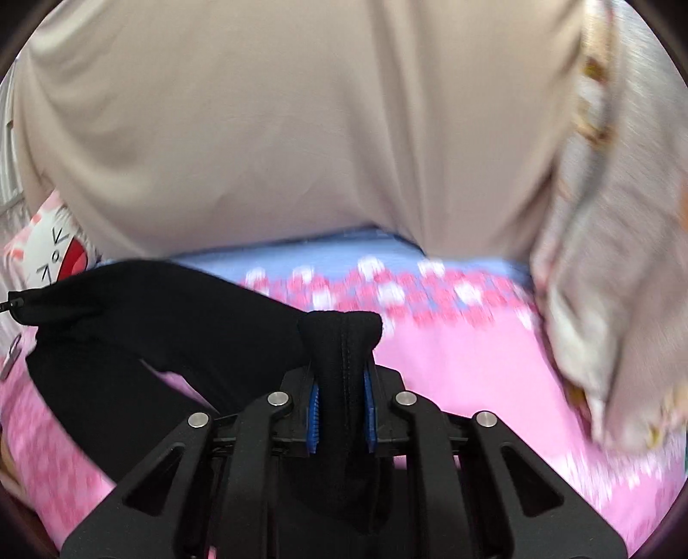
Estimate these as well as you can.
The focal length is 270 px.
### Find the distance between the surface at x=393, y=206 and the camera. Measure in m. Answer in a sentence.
The surface at x=393, y=206 lies at roughly 0.347 meters from the camera.

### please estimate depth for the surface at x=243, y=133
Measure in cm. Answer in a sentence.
Relative to the camera, the surface at x=243, y=133 sits at a depth of 27.9 centimeters.

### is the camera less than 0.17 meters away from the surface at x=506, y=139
No

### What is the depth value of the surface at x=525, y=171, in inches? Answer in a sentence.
In this image, the depth of the surface at x=525, y=171 is roughly 9.3 inches.

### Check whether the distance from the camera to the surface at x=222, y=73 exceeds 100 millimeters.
Yes

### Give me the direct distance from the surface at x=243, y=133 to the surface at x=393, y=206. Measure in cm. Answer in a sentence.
The direct distance between the surface at x=243, y=133 and the surface at x=393, y=206 works out to 21.9 centimeters.

